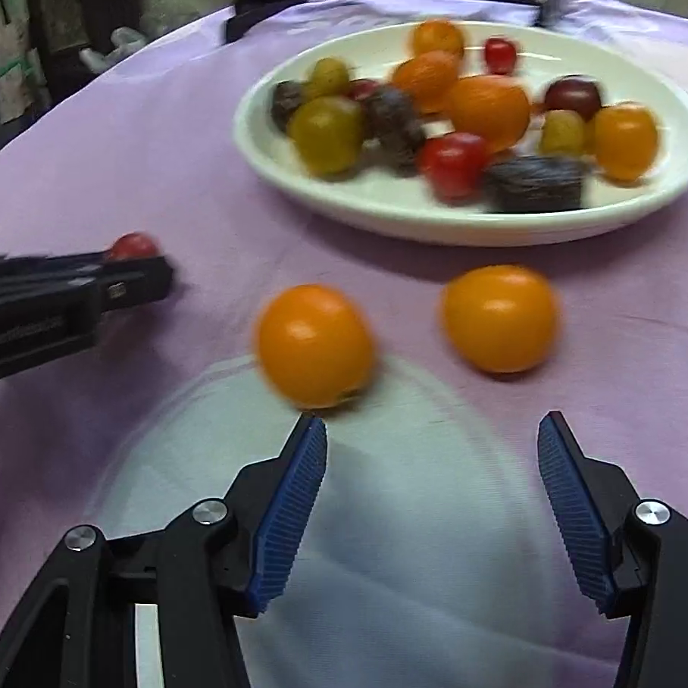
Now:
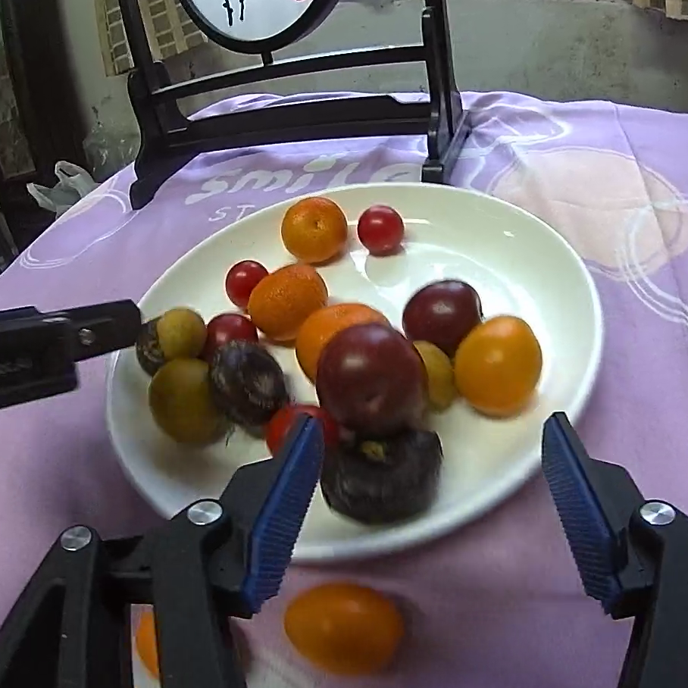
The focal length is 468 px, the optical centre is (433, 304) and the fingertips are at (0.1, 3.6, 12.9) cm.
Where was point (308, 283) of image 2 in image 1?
[447, 69]
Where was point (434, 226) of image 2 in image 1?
[549, 60]
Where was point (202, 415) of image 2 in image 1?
[349, 144]
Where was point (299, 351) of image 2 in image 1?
[442, 111]
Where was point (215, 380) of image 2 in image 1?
[374, 110]
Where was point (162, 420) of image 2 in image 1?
[303, 150]
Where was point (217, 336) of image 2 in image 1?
[358, 93]
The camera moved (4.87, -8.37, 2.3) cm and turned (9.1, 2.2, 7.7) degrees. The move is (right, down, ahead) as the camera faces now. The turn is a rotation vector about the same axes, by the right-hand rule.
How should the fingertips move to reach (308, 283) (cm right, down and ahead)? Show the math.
In image 1: (447, 69)
Lens distortion: too large to triangulate
Depth: about 23.3 cm
Right of the camera: about -6.4 cm
Down from the camera: about -1.1 cm
Offset = (right, down, depth) - fingertips = (-6.4, -1.1, 23.3) - (0.1, 3.6, 12.9) = (-6.5, -4.7, 10.4) cm
Would the fingertips close on that exact spot? no
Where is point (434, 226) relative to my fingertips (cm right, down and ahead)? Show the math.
In image 1: (549, 60)
Lens distortion: too large to triangulate
Depth: about 30.3 cm
Right of the camera = (x - centre x) * depth / focal length = (434 - 433) * 30.3 / 468 = 0.1 cm
Down from the camera = (y - centre y) * depth / focal length = (226 - 304) * 30.3 / 468 = -5.0 cm
Offset = (right, down, depth) - fingertips = (0.1, -5.0, 30.3) - (0.1, 3.6, 12.9) = (0.0, -8.6, 17.4) cm
Would the fingertips close on that exact spot? no
